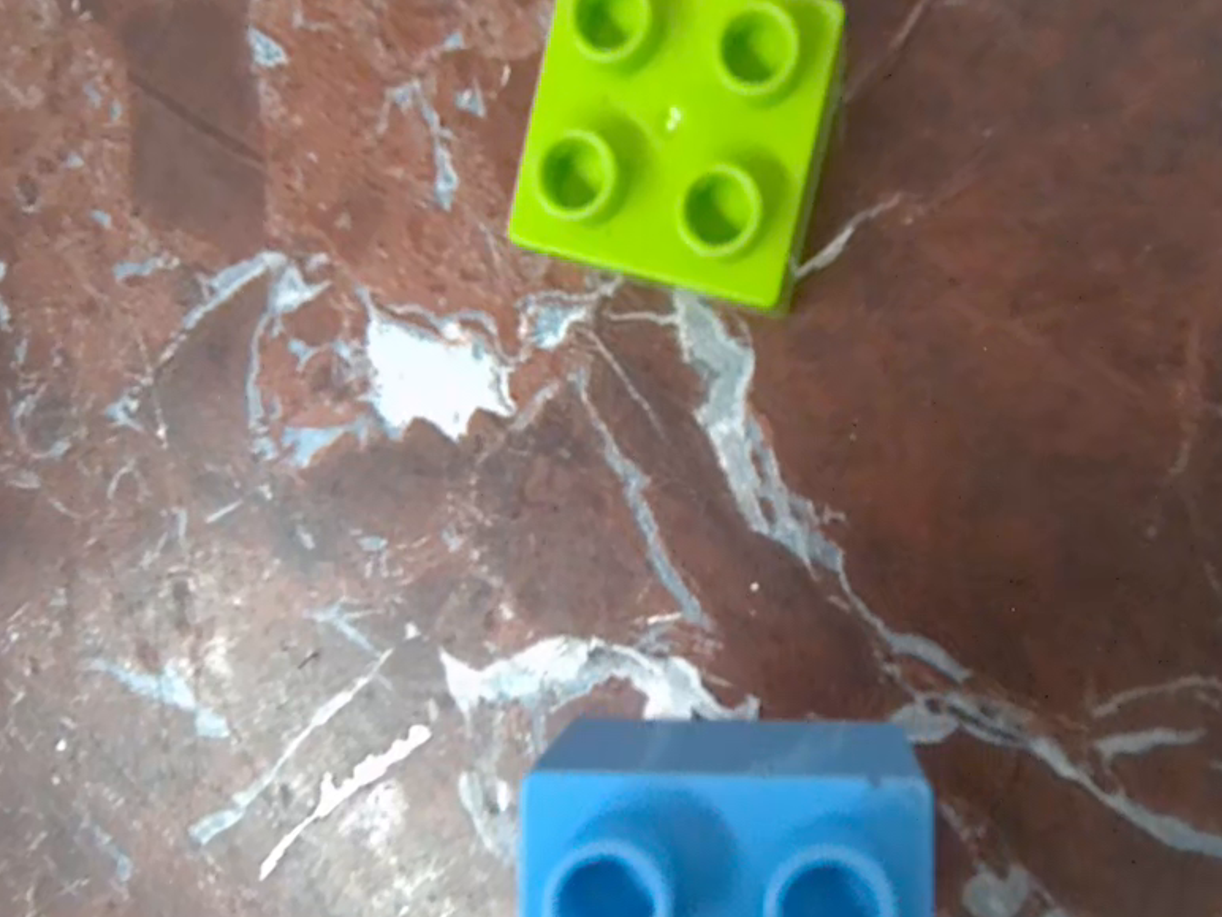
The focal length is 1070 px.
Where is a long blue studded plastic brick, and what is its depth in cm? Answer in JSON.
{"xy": [724, 849], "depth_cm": 8.1}
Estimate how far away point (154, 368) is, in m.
0.148
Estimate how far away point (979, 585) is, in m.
0.135
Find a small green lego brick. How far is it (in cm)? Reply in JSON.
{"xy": [692, 64], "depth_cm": 11.8}
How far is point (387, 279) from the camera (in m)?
0.143
